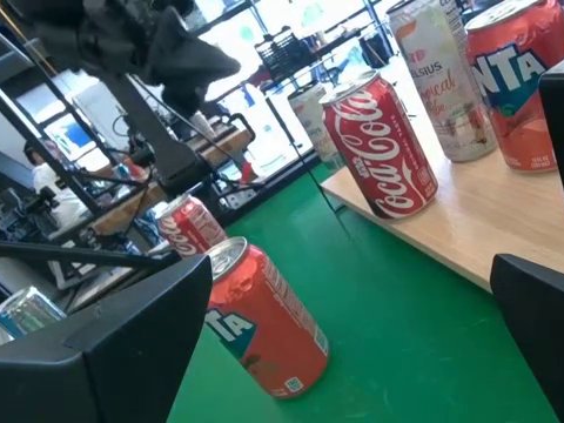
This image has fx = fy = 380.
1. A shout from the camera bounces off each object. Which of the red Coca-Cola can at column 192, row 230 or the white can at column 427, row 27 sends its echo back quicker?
the white can
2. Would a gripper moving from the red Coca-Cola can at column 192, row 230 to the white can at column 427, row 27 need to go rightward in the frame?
yes
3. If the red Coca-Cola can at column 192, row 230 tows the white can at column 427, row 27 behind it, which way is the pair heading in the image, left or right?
left
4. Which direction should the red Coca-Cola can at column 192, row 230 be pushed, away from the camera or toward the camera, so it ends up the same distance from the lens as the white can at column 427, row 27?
toward the camera
